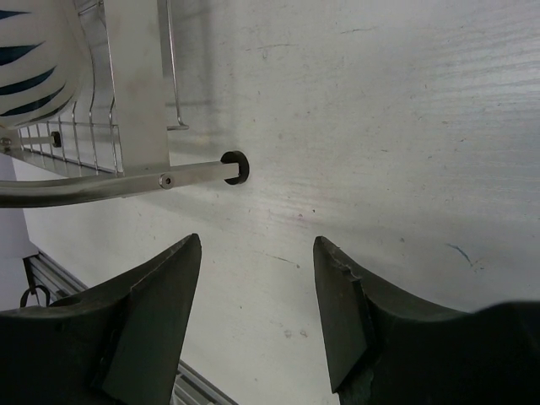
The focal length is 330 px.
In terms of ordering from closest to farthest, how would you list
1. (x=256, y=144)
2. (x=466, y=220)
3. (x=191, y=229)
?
(x=466, y=220), (x=256, y=144), (x=191, y=229)

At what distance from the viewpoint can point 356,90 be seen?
16.5cm

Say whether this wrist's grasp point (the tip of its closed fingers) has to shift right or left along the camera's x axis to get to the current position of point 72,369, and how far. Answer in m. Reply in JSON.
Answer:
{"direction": "left", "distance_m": 0.029}

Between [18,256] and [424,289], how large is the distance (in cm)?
92.3

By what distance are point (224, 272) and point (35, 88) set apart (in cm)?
17.6

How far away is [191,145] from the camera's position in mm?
267

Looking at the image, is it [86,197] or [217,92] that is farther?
[217,92]

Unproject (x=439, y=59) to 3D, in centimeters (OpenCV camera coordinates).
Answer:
(7.1, -6.3, 13.8)

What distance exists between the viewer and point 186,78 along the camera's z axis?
0.830 feet

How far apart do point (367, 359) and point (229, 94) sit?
19.6cm

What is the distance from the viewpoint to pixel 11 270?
2.543 feet

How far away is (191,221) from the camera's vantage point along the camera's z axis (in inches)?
11.39

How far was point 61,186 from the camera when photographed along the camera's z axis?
0.146 meters

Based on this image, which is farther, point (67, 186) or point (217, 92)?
point (217, 92)

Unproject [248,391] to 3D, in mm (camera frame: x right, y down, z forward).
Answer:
(-19, 158, 283)

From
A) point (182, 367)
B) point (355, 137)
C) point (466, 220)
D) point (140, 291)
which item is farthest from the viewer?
point (182, 367)

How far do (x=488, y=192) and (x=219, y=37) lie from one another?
0.610 ft

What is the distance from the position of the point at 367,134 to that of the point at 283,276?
11.1 cm

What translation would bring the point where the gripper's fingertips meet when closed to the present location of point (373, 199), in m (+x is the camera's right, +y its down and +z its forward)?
(0.060, -0.021, 0.022)

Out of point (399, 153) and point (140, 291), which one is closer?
point (140, 291)

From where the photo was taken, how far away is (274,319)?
0.241 metres

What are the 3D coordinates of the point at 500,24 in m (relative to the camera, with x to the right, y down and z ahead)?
(0.086, -0.069, 0.123)

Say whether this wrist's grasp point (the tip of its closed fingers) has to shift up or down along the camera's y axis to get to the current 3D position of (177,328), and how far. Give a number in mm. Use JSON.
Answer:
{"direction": "down", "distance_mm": 25}

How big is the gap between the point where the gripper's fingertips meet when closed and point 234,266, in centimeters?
11.8

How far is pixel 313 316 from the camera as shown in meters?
0.215

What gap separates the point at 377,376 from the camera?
66 millimetres
